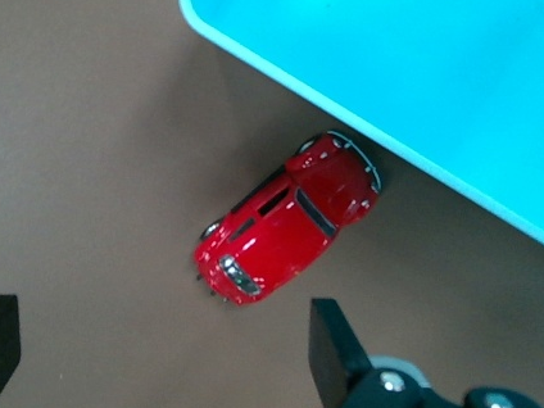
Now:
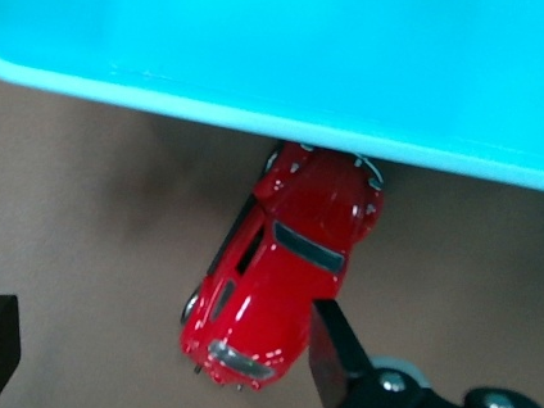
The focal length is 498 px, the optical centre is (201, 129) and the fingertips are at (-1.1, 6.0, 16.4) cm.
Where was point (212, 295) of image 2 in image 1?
[233, 225]
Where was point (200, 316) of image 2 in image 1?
[217, 238]
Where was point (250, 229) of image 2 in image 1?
[276, 187]
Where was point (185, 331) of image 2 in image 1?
[201, 246]
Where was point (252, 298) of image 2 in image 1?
[262, 235]
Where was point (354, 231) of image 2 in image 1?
[348, 216]
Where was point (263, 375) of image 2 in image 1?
[251, 291]
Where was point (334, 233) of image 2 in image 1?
[335, 211]
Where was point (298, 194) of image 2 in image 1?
[318, 176]
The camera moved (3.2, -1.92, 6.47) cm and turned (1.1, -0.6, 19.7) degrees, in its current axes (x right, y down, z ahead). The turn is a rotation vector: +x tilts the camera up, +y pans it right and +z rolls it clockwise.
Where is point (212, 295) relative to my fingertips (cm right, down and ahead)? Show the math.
Same point in image 1: (233, 225)
Lens distortion: small
With the camera's turn undone = (233, 225) rotated by (-1.1, 0.6, -19.7) degrees = (271, 217)
Disparity in y = 217 - 295 = -78 px
Pixels from centre = 217 - 129 = 88 px
Depth = (focal length * move down - pixels from centre * move ahead) / disparity = (498 * (-1.92) - 88 * 6.47) / (-78) = (-956.16 - 569.36) / (-78) = -1525.52 / (-78) = 19.6 cm
Right of the camera = (x - centre x) * depth / focal length = (212 - 201) * 19.6 / 498 = 0.4 cm
Down from the camera = (y - centre y) * depth / focal length = (295 - 129) * 19.6 / 498 = 6.5 cm
Offset = (right, down, depth) - fingertips = (0.4, 6.5, 19.6) - (-1.1, 6.0, 16.4) = (1.5, 0.5, 3.2) cm
Is that point where the fingertips would close? no
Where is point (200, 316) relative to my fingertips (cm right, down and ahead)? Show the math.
Same point in image 1: (217, 238)
Lens distortion: small
With the camera's turn undone = (217, 238) rotated by (-1.1, 0.6, -19.7) degrees = (260, 235)
Disparity in y = 235 - 316 = -81 px
Pixels from centre = 235 - 129 = 106 px
Depth = (focal length * move down - pixels from centre * move ahead) / disparity = (498 * (-1.92) - 106 * 6.47) / (-81) = (-956.16 - 685.82) / (-81) = -1641.98 / (-81) = 20.3 cm
Right of the camera = (x - centre x) * depth / focal length = (200 - 201) * 20.3 / 498 = 0.0 cm
Down from the camera = (y - centre y) * depth / focal length = (316 - 129) * 20.3 / 498 = 7.6 cm
Offset = (right, down, depth) - fingertips = (0.0, 7.6, 20.3) - (-1.1, 6.0, 16.4) = (1.1, 1.6, 3.9) cm
Is that point where the fingertips would close? no
